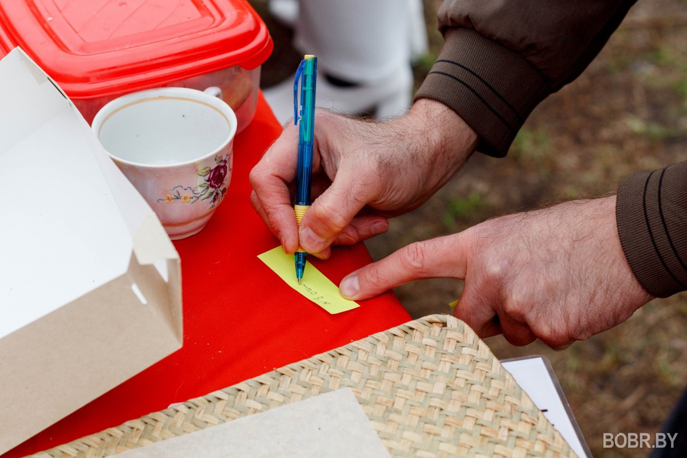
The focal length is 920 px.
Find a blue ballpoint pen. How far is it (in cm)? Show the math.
Location: (303, 143)
Edge pixels: (299, 283), (308, 56)
Size in the image = √((308 − 299)² + (283 − 56)²) = 227 px
True size ≈ 13.2 cm
Depth = focal length × true size / size in the image = 920 × 13.2 / 227 = 53.5 cm
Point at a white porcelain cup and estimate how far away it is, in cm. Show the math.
Location: (172, 150)
Edge pixels: (136, 93), (212, 215)
Size in the image = √((212 − 136)² + (215 − 93)²) = 144 px
True size ≈ 8.5 cm
Depth = focal length × true size / size in the image = 920 × 8.5 / 144 = 54.3 cm
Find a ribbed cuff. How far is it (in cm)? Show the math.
Location: (485, 86)
Edge pixels: (443, 45), (521, 125)
Size in the image = √((521 − 443)² + (125 − 45)²) = 112 px
True size ≈ 7.8 cm
Depth = focal length × true size / size in the image = 920 × 7.8 / 112 = 64.1 cm
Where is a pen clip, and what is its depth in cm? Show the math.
Location: (296, 91)
Edge pixels: (294, 124), (301, 60)
Size in the image = √((301 − 294)² + (124 − 60)²) = 64 px
True size ≈ 3.7 cm
Depth = focal length × true size / size in the image = 920 × 3.7 / 64 = 53.2 cm
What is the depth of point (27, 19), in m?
0.562
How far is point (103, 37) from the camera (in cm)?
55.5
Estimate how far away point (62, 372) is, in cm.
43.2
